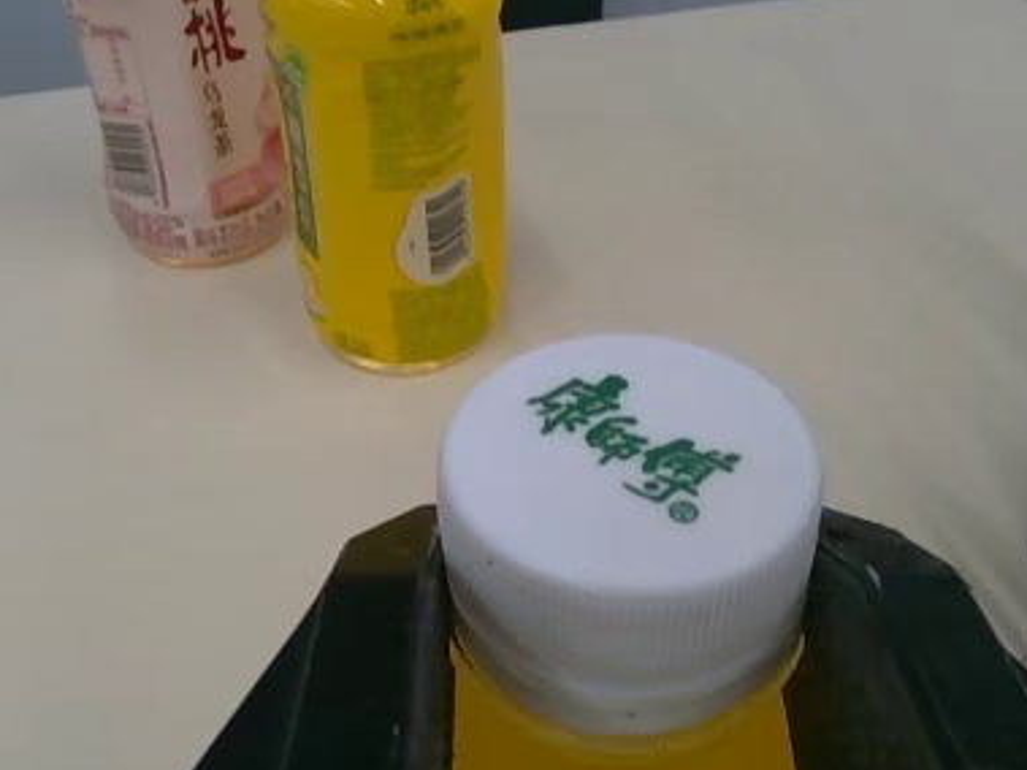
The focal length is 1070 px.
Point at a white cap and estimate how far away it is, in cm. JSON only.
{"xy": [630, 478], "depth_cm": 8.1}
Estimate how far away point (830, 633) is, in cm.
8.3
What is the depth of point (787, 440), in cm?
8.5
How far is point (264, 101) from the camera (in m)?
0.34
